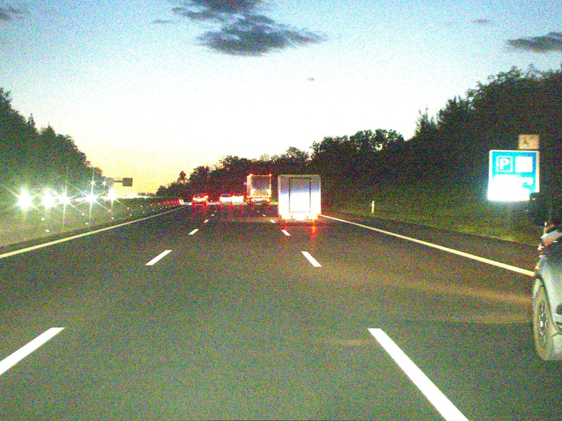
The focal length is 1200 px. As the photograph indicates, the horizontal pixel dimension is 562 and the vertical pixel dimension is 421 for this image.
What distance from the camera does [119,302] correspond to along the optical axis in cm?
1631

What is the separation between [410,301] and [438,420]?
878 centimetres

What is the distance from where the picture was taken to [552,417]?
27.3 ft

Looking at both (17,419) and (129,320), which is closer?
(17,419)

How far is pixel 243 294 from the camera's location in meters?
17.9

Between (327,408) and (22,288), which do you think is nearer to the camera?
(327,408)

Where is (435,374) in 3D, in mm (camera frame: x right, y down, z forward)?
(1312, 1389, 10259)

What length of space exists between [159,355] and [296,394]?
7.48ft

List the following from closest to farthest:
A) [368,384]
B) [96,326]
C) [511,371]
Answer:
[368,384], [511,371], [96,326]

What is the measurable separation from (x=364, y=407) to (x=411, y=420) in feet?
1.95

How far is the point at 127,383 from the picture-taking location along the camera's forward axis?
9556mm

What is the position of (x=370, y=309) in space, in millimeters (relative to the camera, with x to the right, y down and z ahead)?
(1160, 1274, 15559)

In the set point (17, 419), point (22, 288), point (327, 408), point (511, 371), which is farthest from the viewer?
point (22, 288)

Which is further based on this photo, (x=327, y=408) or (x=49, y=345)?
(x=49, y=345)

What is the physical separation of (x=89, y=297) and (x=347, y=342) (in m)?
5.81

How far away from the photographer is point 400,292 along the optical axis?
1852cm

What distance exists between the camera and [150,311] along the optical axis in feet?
50.3

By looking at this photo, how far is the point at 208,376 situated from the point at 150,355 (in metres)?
1.33

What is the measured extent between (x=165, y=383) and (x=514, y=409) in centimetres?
274

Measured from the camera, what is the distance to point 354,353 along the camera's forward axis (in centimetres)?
1129

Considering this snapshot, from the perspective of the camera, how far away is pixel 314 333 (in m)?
12.9

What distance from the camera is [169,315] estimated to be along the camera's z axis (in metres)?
14.7

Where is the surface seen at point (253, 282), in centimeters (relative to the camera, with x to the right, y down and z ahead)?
(-46, 118, 1989)
